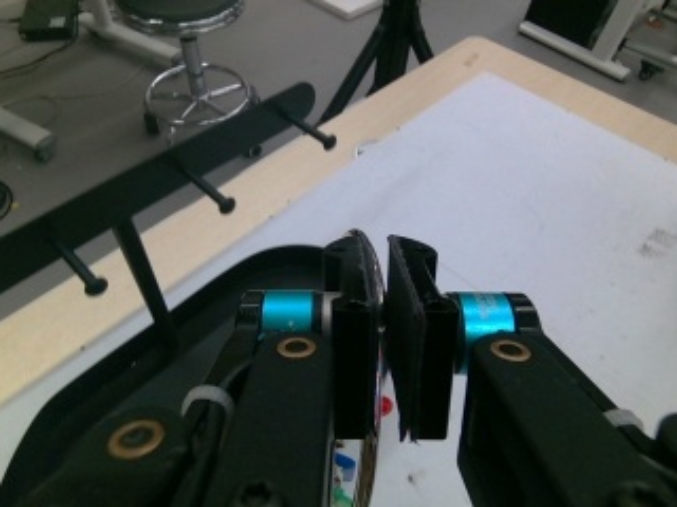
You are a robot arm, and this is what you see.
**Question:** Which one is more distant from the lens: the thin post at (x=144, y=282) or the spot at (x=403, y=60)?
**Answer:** spot at (x=403, y=60)

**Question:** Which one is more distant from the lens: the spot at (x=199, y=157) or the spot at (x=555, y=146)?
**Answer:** spot at (x=555, y=146)

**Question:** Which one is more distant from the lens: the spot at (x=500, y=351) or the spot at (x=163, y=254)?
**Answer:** spot at (x=163, y=254)

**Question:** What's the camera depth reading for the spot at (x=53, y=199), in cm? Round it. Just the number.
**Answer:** 130

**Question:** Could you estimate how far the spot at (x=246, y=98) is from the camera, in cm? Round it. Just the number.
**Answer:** 143

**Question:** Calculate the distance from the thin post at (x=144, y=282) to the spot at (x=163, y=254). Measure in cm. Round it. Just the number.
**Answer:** 17

